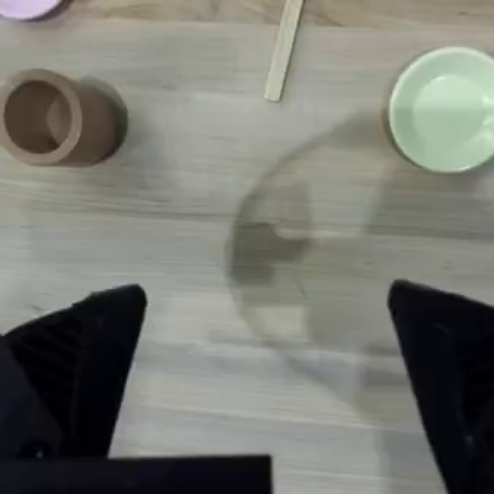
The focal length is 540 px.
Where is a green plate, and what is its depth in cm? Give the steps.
Position in the image: (451, 109)
Edges: (452, 47), (452, 171)
Span in the image = 171 - 47 = 124 px
Real span ≈ 7.8 cm
Distance from the camera = focal length · real span / span in the image = 540 · 7.8 / 124 = 34.0 cm
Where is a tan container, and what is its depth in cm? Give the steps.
Position in the image: (68, 140)
Edges: (58, 75), (58, 165)
Span in the image = 165 - 75 = 90 px
Real span ≈ 5.4 cm
Distance from the camera = focal length · real span / span in the image = 540 · 5.4 / 90 = 32.4 cm
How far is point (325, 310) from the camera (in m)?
0.39
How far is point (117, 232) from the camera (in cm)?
39.5
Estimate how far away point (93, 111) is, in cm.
34.0
